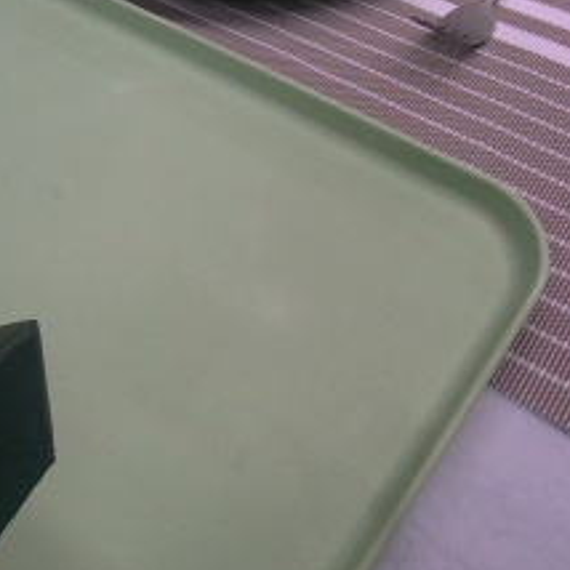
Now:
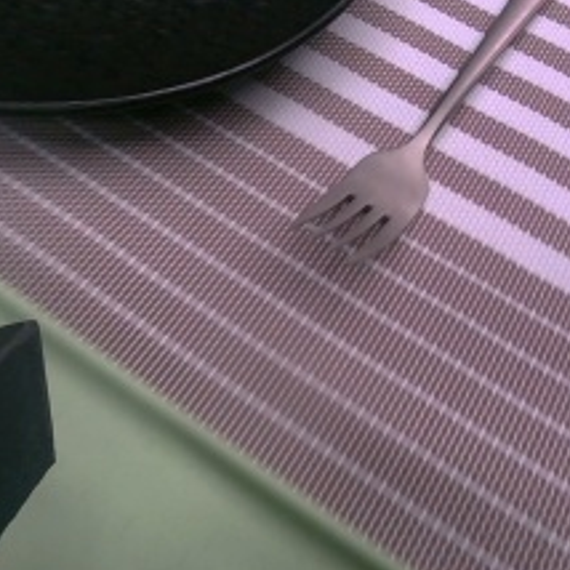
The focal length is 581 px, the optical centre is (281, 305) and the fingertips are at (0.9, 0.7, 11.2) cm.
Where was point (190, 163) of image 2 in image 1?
[336, 16]
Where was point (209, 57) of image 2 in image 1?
out of view
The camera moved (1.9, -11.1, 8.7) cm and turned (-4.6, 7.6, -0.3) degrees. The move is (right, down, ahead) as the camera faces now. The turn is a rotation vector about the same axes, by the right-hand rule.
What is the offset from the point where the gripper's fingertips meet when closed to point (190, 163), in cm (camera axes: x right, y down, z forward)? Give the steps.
In image 1: (336, 16)
Lens distortion: small
With the camera's turn undone = (336, 16) rotated by (4.6, -7.6, 0.3) degrees = (261, -43)
Parallax in y = -43 − 163 = -206 px
Pixels from centre = -43 − 305 = -348 px
Depth = (focal length × move down − pixels from centre × move ahead) / parallax = (581 × (-11.1) − (-348) × 8.7) / (-206) = (-6449.1 − (-3027.6)) / (-206) = -3421.5 / (-206) = 16.6 cm
Right of the camera = (x − centre x) × depth / focal length = (190 − 281) × 16.6 / 581 = -2.6 cm
Down from the camera = (y − centre y) × depth / focal length = (163 − 305) × 16.6 / 581 = -4.1 cm
From the fingertips = (right, down, depth) − fingertips = (-2.6, -4.1, 16.6) − (0.9, 0.7, 11.2) = (-3.5, -4.8, 5.4) cm
Would the fingertips close on that exact spot? no
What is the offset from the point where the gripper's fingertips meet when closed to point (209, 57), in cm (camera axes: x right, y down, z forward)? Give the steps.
In image 1: out of view, so can't triangulate
Depth by eye ≈ 16.3 cm
Right of the camera = (x − centre x) × depth / focal length = (209 − 281) × 16.3 / 581 = -2.0 cm
Down from the camera = (y − centre y) × depth / focal length = (57 − 305) × 16.3 / 581 = -7.0 cm
From the fingertips = (right, down, depth) − fingertips = (-2.0, -7.0, 16.3) − (0.9, 0.7, 11.2) = (-2.9, -7.7, 5.1) cm
Would the fingertips close on that exact spot? no
